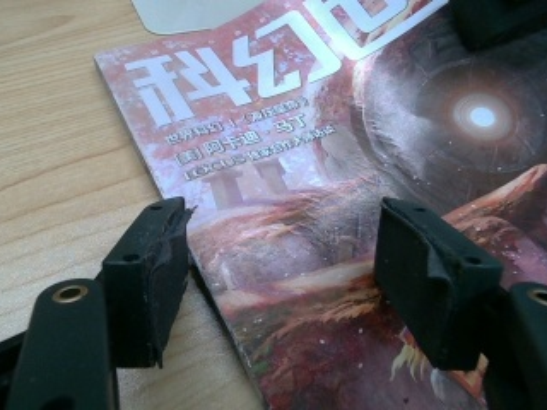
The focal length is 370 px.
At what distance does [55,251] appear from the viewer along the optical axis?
0.10 metres

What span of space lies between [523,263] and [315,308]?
60 mm

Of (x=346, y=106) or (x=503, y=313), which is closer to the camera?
(x=503, y=313)

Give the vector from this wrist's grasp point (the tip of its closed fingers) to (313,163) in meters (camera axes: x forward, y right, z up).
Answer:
(0.007, 0.011, 0.021)

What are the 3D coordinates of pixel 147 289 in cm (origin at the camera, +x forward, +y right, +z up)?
(6.6, -2.3, -1.6)

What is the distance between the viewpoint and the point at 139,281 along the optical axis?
6.4 cm

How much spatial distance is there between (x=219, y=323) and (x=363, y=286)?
1.54 inches

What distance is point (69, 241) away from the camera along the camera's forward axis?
10.6 centimetres

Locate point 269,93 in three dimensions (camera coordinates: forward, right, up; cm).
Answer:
(15.3, -0.2, 4.6)

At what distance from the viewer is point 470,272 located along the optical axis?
0.218 ft

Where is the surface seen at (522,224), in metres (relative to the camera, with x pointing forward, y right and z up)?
(0.110, 0.071, -0.006)

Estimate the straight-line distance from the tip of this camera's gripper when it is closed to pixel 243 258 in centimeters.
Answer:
1.7

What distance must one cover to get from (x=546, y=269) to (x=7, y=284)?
0.15 meters

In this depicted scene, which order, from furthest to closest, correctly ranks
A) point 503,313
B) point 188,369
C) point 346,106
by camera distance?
point 346,106
point 188,369
point 503,313

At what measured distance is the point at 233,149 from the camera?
0.427 ft

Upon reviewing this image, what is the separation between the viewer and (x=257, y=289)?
0.09 metres

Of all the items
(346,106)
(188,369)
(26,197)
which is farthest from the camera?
(346,106)

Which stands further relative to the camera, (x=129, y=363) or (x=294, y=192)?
(x=294, y=192)

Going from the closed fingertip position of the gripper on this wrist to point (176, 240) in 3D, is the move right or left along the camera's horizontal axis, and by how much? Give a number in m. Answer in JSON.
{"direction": "left", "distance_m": 0.023}

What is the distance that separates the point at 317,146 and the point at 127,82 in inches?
3.23

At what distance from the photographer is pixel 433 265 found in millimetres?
72

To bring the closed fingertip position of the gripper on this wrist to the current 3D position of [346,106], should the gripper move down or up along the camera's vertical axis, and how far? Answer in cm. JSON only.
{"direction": "up", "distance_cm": 4.5}

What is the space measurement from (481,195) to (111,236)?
11.3 cm

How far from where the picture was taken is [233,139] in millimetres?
134

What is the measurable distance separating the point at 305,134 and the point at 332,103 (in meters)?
0.03

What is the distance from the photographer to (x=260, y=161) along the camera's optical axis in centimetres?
11.9

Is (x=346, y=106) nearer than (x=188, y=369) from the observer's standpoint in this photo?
No
